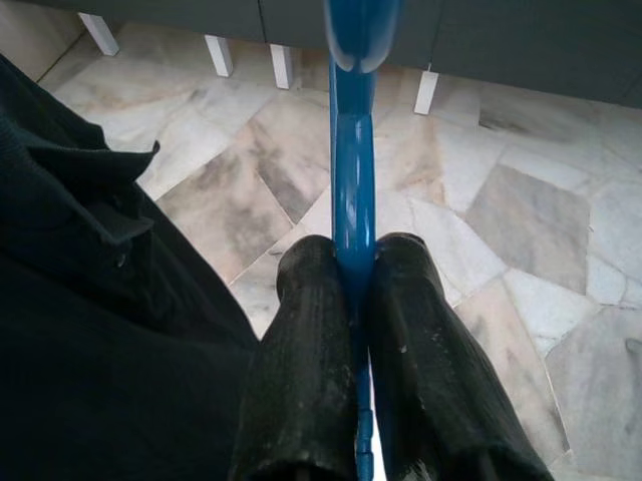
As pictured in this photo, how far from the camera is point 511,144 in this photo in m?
1.007

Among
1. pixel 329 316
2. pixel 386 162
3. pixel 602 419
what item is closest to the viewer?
pixel 329 316

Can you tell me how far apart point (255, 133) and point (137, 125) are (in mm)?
334

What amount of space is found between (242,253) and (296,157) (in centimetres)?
29.0

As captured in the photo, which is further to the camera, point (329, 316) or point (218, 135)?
point (218, 135)

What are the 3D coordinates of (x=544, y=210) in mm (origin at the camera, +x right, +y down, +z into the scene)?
(514, -76, 918)

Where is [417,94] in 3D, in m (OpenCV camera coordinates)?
(0.265, -0.411, 1.099)

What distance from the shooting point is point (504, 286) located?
0.842 metres

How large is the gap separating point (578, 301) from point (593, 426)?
0.238 metres

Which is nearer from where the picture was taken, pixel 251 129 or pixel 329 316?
pixel 329 316

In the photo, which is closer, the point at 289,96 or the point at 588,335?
the point at 588,335

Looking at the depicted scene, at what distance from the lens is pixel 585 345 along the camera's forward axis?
78.1 centimetres

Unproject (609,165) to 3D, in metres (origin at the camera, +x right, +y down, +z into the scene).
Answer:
(0.698, -0.189, 0.962)

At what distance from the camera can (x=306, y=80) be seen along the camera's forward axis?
3.744ft

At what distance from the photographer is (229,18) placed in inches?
35.32

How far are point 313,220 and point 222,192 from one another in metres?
0.238

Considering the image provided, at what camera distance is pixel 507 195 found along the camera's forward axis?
3.086 feet

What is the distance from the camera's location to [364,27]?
2.53 inches

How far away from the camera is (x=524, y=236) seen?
2.923 feet

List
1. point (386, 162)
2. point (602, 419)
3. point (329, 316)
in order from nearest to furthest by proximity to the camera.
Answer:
point (329, 316)
point (602, 419)
point (386, 162)

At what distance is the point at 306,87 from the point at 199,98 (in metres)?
0.306

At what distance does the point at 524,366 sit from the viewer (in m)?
0.768

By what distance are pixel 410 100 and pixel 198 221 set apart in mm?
652
